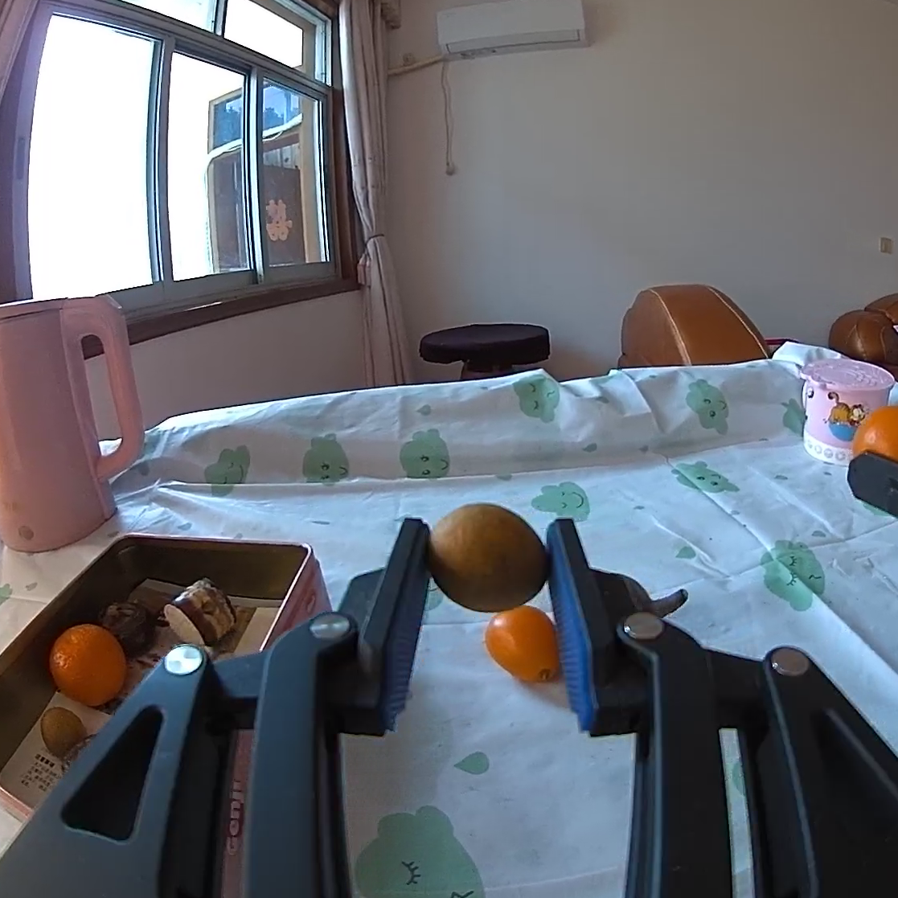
the small brown fruit at (490, 561) broader than 6 cm
Answer:
No
From the camera, how far is the orange fruit at (100, 662), in centimeters?
Answer:
About 16 cm
